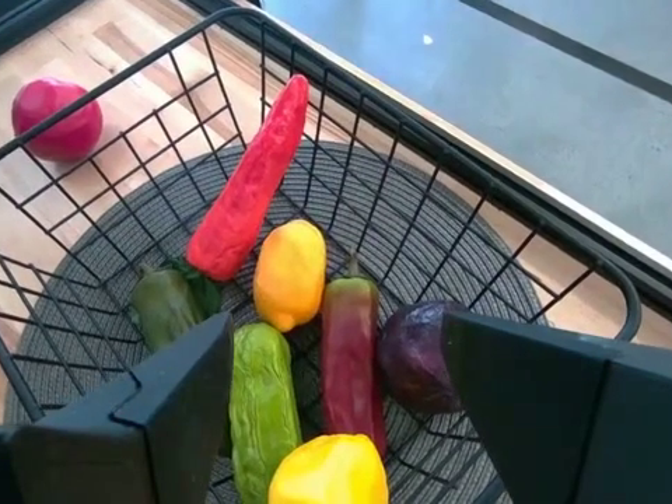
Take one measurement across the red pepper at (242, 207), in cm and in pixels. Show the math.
True span ~ 13.1 cm
Opposite edges: (204, 272), (307, 102)
Span in pixels = sqrt((307 - 204)**2 + (272 - 102)**2) = 199 px
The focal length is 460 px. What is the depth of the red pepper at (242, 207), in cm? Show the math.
Distance from the camera = focal length * true span / span in pixels = 460 * 13.1 / 199 = 30.3 cm
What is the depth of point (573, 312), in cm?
31.5
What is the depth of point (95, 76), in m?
0.449
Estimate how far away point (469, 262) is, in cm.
33.2
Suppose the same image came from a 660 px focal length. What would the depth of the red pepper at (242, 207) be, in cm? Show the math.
Distance from the camera = focal length * true span / span in pixels = 660 * 13.1 / 199 = 43.4 cm
